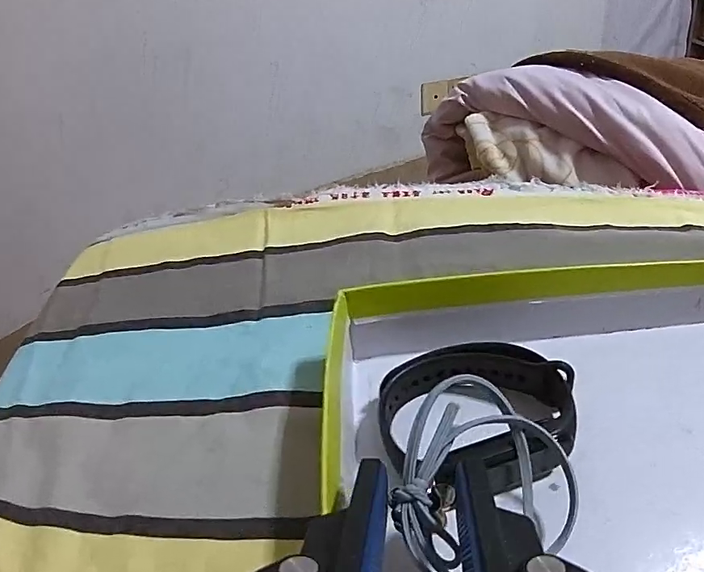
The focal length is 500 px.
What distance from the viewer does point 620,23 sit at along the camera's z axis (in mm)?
1459

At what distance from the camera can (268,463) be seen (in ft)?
0.523

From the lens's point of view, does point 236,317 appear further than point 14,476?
Yes

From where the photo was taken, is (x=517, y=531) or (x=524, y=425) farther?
(x=524, y=425)

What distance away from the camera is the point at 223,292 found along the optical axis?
9.42 inches

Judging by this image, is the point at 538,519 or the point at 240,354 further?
the point at 240,354

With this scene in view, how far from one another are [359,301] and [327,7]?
1063 millimetres

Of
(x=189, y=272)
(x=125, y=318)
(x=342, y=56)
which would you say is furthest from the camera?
(x=342, y=56)

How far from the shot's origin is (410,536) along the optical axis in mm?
121

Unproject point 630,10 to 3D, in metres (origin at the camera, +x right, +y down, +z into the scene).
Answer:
(0.991, -1.087, 1.451)

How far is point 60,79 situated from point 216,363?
0.942 m

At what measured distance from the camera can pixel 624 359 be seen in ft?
0.572

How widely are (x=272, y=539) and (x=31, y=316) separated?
114.5 centimetres

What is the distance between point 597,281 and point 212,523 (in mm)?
165

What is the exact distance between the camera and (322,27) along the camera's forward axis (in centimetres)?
104.3

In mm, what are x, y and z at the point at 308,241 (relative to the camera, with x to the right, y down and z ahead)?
(-24, -24, 266)

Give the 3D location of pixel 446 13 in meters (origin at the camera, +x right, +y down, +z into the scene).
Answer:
(0.224, -0.729, 1.160)

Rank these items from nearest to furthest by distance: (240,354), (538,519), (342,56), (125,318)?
(538,519) → (240,354) → (125,318) → (342,56)

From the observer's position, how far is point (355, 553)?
2.96 inches

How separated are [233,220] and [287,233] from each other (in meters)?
0.042

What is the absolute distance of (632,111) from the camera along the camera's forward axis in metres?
0.436

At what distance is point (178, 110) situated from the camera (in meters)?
0.985
